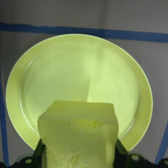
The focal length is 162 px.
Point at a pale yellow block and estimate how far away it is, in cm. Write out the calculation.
Location: (79, 135)
Edges: (39, 134), (117, 134)
Apparent size = 117 - 39 = 78 px
Physical size ≈ 5.9 cm
Distance from the camera = focal length · physical size / apparent size = 162 · 5.9 / 78 = 12.3 cm
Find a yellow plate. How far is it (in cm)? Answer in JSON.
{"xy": [22, 102], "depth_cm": 23.8}
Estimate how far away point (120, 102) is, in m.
0.214
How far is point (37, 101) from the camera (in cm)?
23.5
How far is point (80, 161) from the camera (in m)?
0.125
